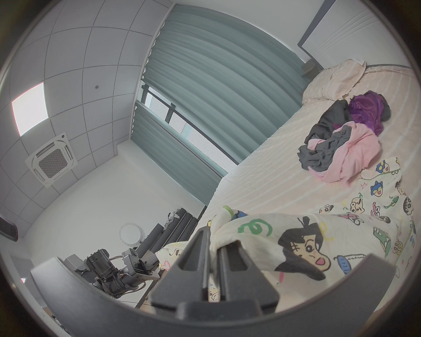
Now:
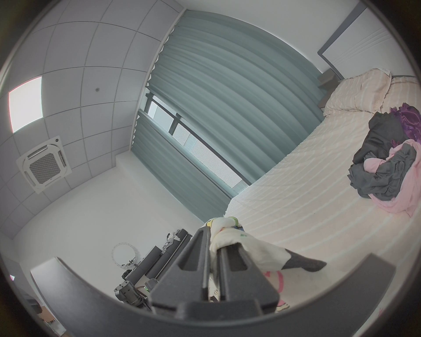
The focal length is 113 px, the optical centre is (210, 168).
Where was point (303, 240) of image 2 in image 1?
[258, 200]
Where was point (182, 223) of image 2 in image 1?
[181, 202]
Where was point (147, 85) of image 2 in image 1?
[142, 78]
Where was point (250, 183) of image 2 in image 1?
[237, 163]
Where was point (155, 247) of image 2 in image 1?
[158, 224]
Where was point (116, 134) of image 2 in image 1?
[116, 125]
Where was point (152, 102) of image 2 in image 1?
[148, 93]
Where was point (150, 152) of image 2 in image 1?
[149, 139]
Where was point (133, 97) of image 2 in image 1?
[130, 90]
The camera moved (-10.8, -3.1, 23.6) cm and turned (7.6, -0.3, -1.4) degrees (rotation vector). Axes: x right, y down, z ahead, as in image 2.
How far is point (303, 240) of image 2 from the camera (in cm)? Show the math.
In image 1: (258, 200)
Lens distortion: too large to triangulate
Depth ~ 33.4 cm
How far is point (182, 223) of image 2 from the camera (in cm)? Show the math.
In image 1: (181, 202)
Lens distortion: too large to triangulate
Depth ~ 237.1 cm
